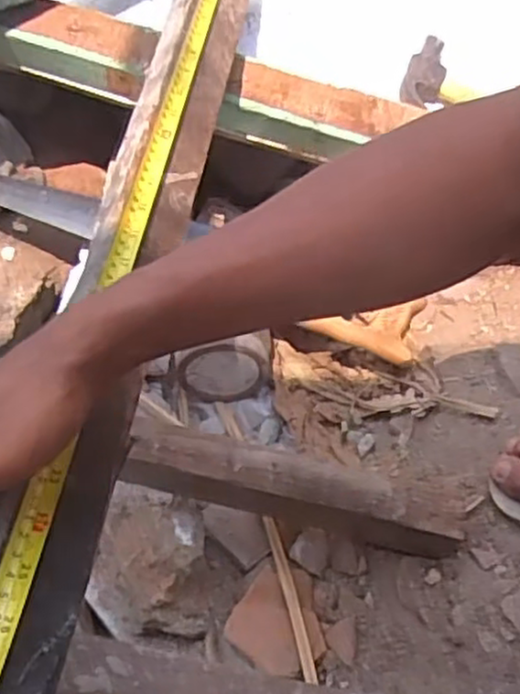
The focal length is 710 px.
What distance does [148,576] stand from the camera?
564mm

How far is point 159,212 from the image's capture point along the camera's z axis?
0.497 meters

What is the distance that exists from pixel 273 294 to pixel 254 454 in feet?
0.847

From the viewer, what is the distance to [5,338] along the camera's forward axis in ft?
2.326

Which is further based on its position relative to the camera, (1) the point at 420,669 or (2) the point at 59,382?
(1) the point at 420,669

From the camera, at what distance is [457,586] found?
0.565 m

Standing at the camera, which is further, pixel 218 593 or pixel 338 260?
pixel 218 593

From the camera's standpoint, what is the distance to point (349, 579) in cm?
60.5

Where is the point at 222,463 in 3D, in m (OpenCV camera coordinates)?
(-0.029, 0.091, 0.553)

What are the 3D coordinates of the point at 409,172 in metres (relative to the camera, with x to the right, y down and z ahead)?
(0.065, -0.076, 0.313)

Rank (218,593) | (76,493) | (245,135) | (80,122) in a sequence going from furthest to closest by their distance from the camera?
(80,122) → (245,135) → (218,593) → (76,493)

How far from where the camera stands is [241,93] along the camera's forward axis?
66.8 centimetres

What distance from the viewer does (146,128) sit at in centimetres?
51.9

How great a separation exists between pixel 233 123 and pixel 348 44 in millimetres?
352

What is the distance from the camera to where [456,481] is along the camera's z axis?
2.035ft

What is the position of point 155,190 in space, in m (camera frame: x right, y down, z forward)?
(-0.074, -0.111, 0.504)

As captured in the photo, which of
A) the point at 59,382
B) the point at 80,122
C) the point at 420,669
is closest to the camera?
the point at 59,382

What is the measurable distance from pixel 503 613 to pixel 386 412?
0.220 m

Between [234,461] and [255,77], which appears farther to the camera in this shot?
[255,77]

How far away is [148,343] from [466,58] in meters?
0.803

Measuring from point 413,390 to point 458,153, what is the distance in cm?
40.8

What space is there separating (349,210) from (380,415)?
0.418 meters

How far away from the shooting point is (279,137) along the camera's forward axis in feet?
2.244
